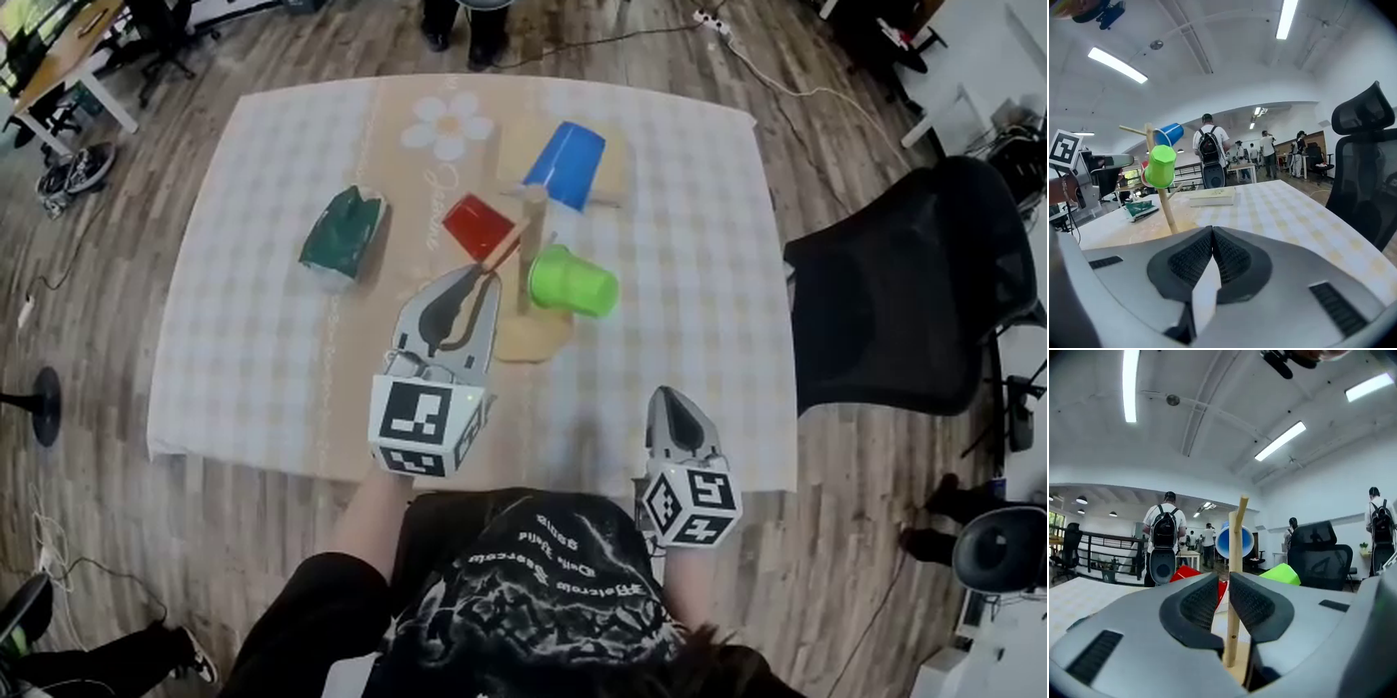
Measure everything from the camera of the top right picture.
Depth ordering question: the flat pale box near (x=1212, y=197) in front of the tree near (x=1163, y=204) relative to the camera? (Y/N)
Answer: N
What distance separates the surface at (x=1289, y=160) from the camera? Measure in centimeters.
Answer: about 372.6cm
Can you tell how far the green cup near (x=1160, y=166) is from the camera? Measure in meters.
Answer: about 0.172m
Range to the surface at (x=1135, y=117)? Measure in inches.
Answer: about 105.0in
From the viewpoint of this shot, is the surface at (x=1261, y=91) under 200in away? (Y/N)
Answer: Y
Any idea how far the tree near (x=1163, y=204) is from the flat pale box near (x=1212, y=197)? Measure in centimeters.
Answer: about 24.6cm
